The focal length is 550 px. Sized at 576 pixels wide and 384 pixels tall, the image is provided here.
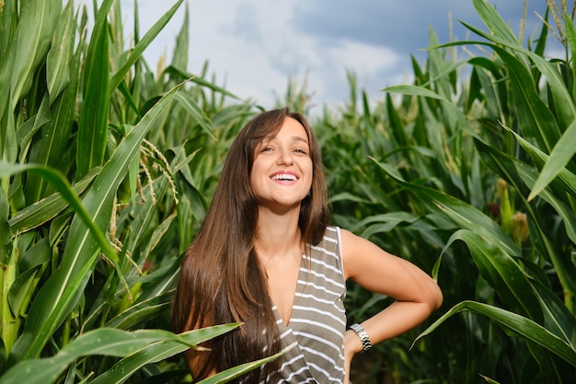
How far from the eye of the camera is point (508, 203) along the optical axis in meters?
1.52

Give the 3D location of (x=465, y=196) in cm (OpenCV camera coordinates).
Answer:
(55, 1, 171)

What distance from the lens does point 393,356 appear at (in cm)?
233

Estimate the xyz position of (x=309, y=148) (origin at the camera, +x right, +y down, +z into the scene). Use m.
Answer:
(0.05, -0.10, 1.30)

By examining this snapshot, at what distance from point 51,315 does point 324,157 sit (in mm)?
3271

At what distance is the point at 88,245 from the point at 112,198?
75 mm

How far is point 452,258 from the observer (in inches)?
64.0

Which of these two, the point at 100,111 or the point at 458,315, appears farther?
the point at 458,315

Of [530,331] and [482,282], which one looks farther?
[482,282]

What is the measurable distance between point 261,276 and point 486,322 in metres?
0.69

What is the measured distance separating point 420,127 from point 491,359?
0.96 meters

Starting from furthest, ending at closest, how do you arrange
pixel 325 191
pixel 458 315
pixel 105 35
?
pixel 458 315 → pixel 325 191 → pixel 105 35

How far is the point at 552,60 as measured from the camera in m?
1.17

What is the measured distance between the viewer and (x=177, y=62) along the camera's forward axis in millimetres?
1812

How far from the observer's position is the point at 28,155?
0.97 meters

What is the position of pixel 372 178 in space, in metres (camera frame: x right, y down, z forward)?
(0.34, -0.06, 2.25)

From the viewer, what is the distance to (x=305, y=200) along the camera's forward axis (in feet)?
4.41

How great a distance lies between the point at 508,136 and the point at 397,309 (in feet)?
1.82

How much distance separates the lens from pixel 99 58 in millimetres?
859

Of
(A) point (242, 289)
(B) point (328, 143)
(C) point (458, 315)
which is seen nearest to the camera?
(A) point (242, 289)

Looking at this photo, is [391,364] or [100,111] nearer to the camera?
[100,111]

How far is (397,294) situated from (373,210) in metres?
0.84

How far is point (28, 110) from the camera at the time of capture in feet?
3.26
